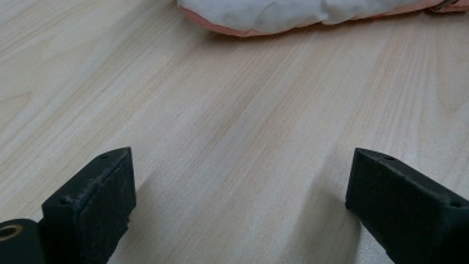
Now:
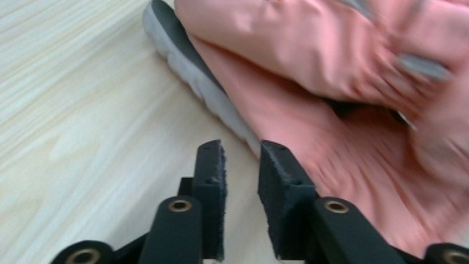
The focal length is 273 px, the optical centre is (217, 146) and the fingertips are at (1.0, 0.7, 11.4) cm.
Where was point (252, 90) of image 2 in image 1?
out of view
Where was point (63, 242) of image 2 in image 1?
[54, 129]
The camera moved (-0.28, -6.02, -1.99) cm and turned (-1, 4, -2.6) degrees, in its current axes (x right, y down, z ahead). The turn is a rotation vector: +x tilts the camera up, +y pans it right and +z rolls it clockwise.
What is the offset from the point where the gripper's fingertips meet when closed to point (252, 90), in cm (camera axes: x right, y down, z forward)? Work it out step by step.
Match in image 1: out of view, so can't triangulate
Estimated depth ≈ 14.1 cm
Right of the camera = (x - centre x) · depth / focal length = (252 - 217) · 14.1 / 273 = 1.8 cm
Down from the camera = (y - centre y) · depth / focal length = (90 - 146) · 14.1 / 273 = -2.9 cm
From the fingertips = (right, down, depth) - fingertips = (1.8, -2.9, 14.1) - (1.0, 0.7, 11.4) = (0.8, -3.6, 2.7) cm
If I closed now, would that point be between the fingertips? no
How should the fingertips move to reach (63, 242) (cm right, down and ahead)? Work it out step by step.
Match in image 1: (54, 129)
Lens distortion: small
Corrected for the turn = (54, 129) rotated by (1, -4, 2.6) degrees = (28, 115)
Disparity in y = 115 - 242 = -127 px
Pixels from centre = 115 - 146 = -31 px
Depth = (focal length · move down - pixels from centre · move ahead) / disparity = (273 · (-6.02) - (-31) · (-1.99)) / (-127) = (-1643.46 - 61.69) / (-127) = -1705.15 / (-127) = 13.4 cm
Right of the camera = (x - centre x) · depth / focal length = (63 - 217) · 13.4 / 273 = -7.6 cm
Down from the camera = (y - centre y) · depth / focal length = (242 - 146) · 13.4 / 273 = 4.7 cm
From the fingertips = (right, down, depth) - fingertips = (-7.6, 4.7, 13.4) - (1.0, 0.7, 11.4) = (-8.6, 4.0, 2.0) cm
If I closed now, would that point be between the fingertips? no
